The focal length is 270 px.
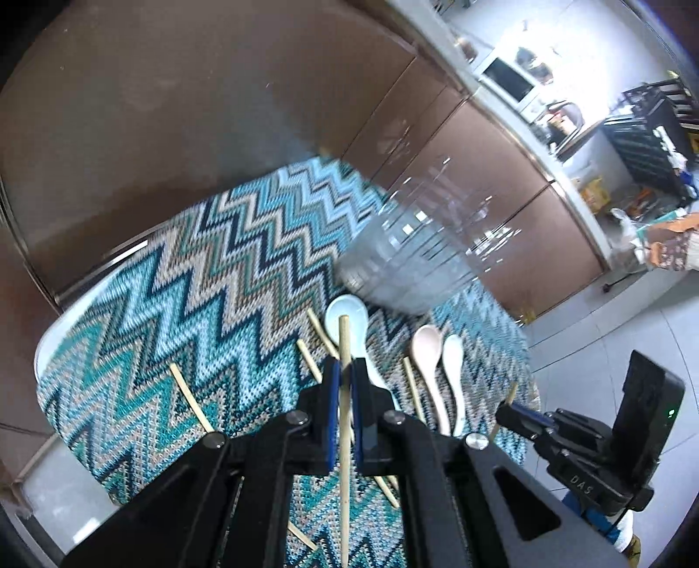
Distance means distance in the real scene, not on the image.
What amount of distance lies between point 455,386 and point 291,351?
21.3 centimetres

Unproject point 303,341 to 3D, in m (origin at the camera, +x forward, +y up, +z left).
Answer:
(0.250, -0.044, 0.040)

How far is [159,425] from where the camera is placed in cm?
14.6

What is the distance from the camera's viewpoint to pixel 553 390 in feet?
2.632

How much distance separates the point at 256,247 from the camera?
27.5 cm

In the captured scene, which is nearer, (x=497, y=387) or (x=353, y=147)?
(x=497, y=387)

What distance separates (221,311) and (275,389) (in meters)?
0.084

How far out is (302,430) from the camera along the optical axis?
75 millimetres

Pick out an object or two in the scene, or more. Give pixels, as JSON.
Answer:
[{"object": "chopstick", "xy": [344, 419]}, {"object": "clear holder", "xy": [410, 258]}]

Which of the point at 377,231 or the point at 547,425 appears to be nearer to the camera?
the point at 547,425

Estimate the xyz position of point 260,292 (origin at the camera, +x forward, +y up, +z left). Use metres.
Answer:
(0.250, 0.002, 0.082)

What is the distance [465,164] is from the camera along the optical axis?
881mm

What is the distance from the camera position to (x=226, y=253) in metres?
0.253

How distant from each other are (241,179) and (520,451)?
0.600 m

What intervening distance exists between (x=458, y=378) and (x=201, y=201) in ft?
1.324

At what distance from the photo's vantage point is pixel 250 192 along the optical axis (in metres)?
0.307

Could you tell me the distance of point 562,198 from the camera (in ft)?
2.351

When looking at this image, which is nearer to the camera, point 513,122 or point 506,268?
point 513,122
